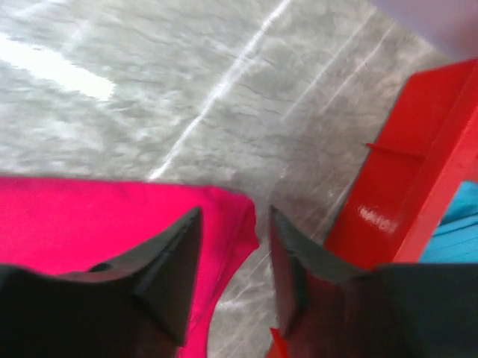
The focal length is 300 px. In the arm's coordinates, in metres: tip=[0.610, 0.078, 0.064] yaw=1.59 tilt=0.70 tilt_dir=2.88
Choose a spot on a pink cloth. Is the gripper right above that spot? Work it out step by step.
Pink cloth: at (63, 225)
Going straight down, the gripper lands at: (223, 194)
Gap right in the picture: about -0.093 m
Gap up in the picture: about -0.013 m
Picture right, in the arm's axes = (cos(yaw), sin(yaw)) = (cos(1.59), sin(1.59)) = (-0.019, 1.000)
Picture up, in the arm's axes = (-sin(yaw), cos(yaw)) = (-1.000, -0.019)
Move = gap right * picture right + gap up * picture up = -0.093 * (-0.019, 1.000) + (-0.013) * (-1.000, -0.019) = (0.015, -0.093) m
New position = tip + move = (0.610, 0.078) + (0.015, -0.093) = (0.625, -0.015) m
Length of the move = sqrt(0.015^2 + (-0.093)^2) = 0.094 m
Lined up (within 0.02 m)? 0.094 >= 0.02, so no
